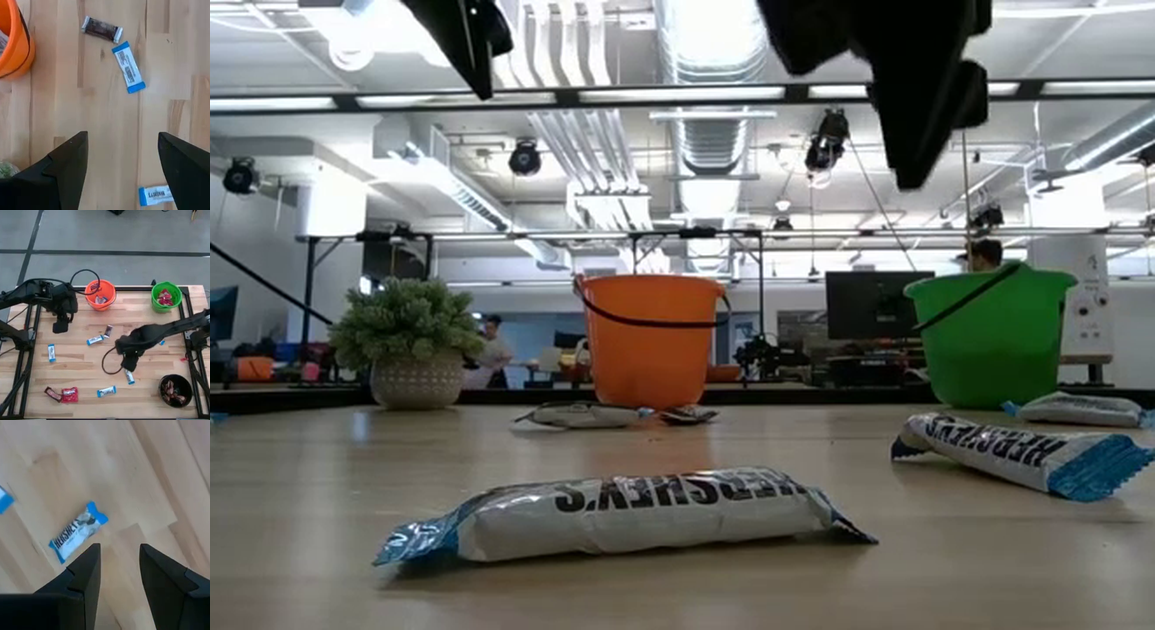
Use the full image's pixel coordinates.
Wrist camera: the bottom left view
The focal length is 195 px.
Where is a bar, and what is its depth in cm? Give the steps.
Position in the image: (77, 538)
Endpoints: (69, 523), (85, 540)
Span in the image = sqrt((85 - 69)^2 + (540 - 523)^2) = 23 px
Real span ≈ 2.9 cm
Distance = focal length * real span / span in the image = 195 * 2.9 / 23 = 24.6 cm
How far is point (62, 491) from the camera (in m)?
0.242
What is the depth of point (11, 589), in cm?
29.3
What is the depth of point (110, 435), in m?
0.218
